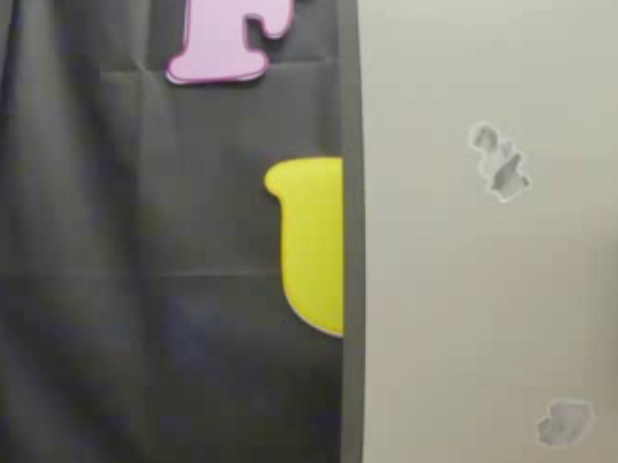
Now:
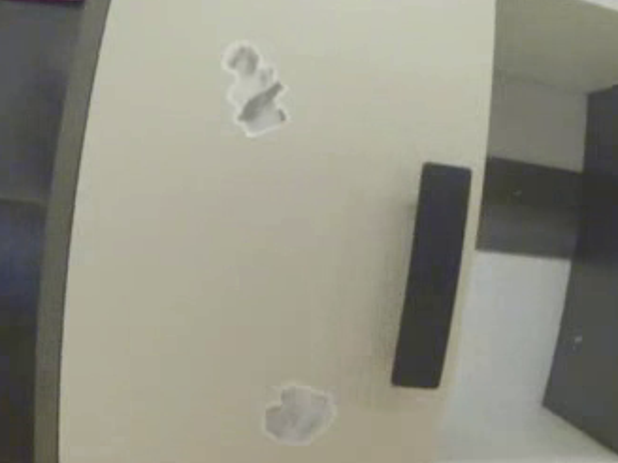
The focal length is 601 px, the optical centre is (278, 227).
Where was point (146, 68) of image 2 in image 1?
[406, 154]
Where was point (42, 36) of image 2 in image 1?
[225, 119]
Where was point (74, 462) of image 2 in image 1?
out of view
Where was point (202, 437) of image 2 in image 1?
[490, 460]
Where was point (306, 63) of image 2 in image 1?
[535, 132]
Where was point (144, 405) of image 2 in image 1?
[440, 439]
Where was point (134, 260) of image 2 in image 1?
[424, 318]
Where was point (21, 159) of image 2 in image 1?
[231, 233]
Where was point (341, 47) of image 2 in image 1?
[560, 116]
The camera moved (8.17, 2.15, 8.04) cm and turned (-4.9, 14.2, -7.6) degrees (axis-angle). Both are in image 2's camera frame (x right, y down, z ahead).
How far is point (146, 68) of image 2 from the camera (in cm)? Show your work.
In image 1: (406, 154)
Lens distortion: too large to triangulate
Estimated depth ≈ 37.3 cm
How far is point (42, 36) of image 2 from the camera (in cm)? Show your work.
In image 1: (225, 119)
Lens distortion: too large to triangulate
Estimated depth ≈ 88.3 cm
